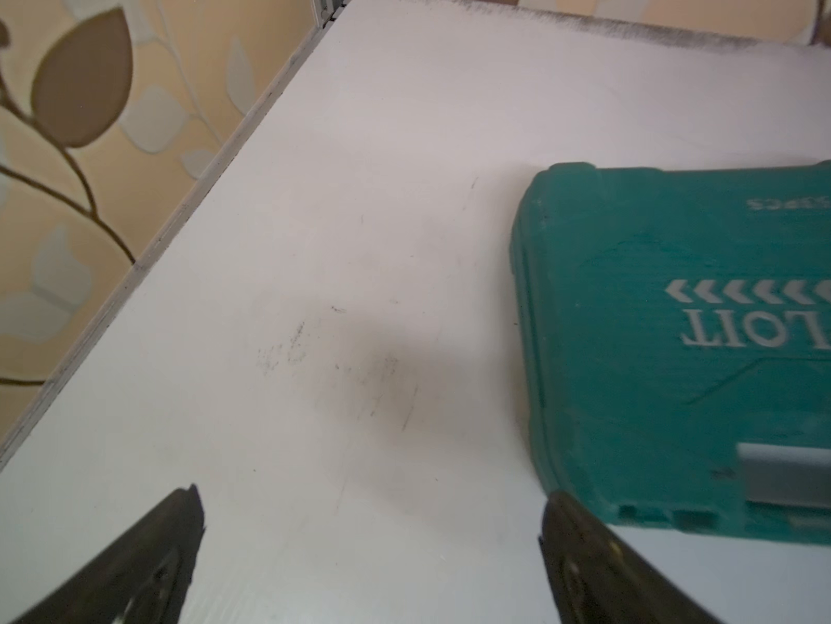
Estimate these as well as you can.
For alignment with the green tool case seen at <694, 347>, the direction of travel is right.
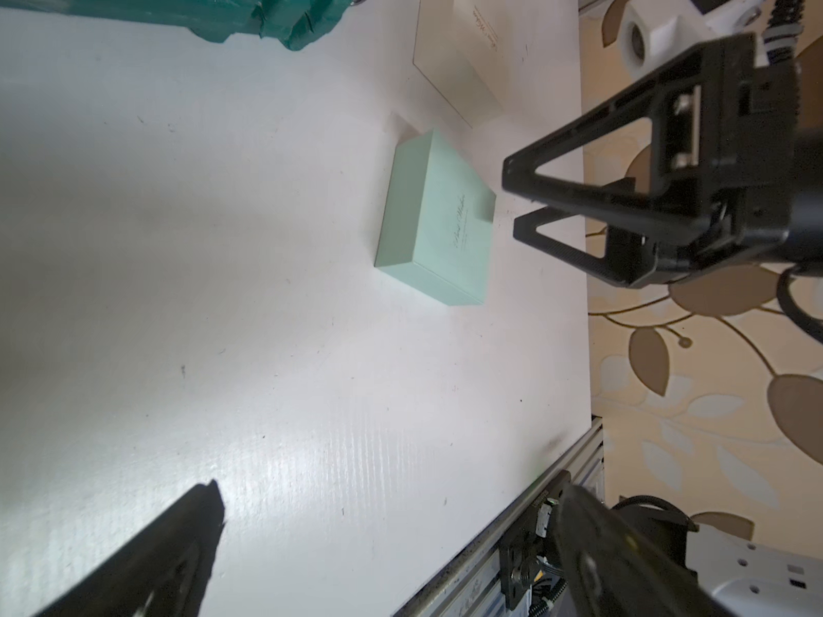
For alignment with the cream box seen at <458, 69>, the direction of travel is right.
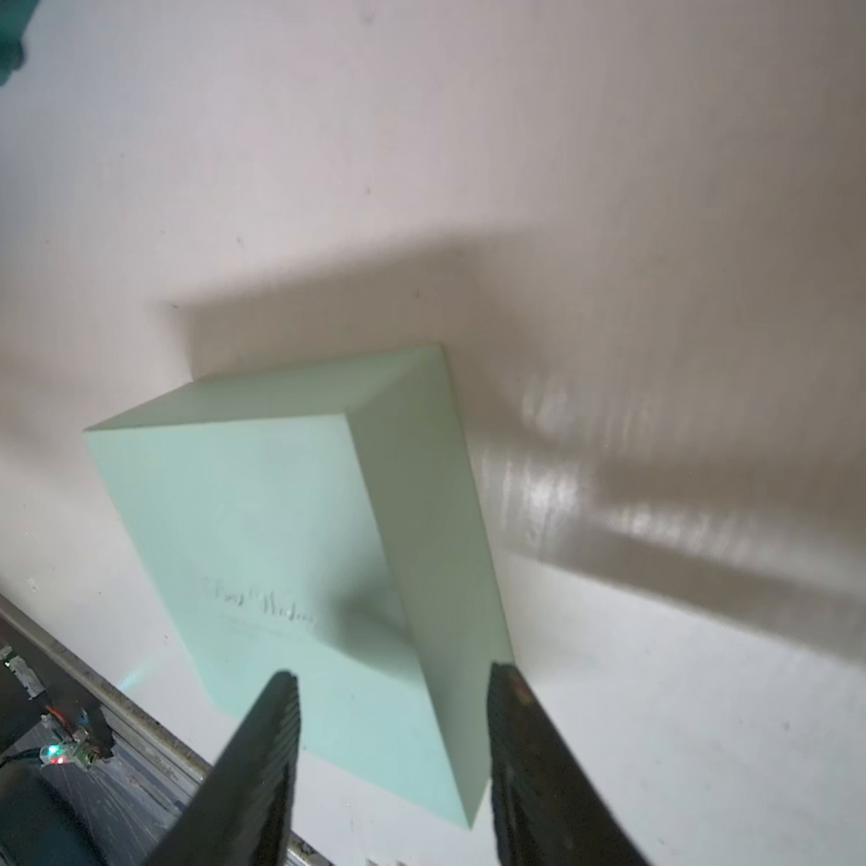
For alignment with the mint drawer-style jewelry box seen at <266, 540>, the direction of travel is left.
